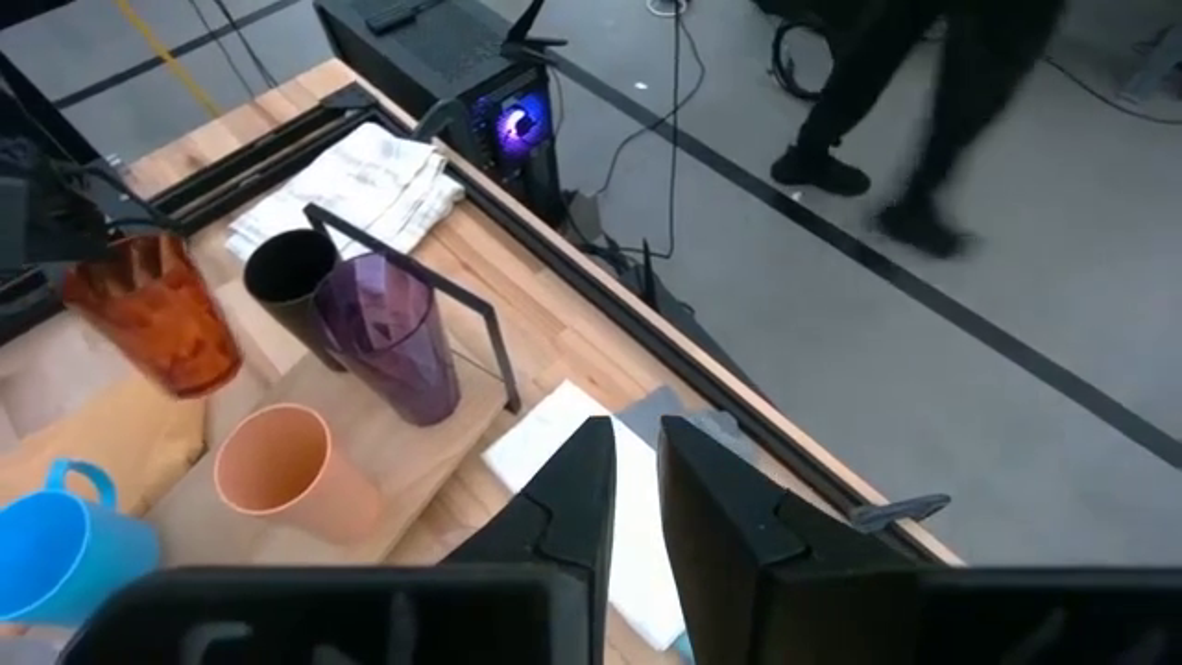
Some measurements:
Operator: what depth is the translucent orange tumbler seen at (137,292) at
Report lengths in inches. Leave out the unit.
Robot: 17.2
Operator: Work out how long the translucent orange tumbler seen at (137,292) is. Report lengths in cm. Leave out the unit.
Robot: 12.5
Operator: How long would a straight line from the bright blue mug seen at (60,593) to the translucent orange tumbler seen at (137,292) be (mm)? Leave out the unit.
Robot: 209
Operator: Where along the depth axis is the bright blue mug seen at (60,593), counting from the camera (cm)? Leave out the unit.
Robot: 40.0
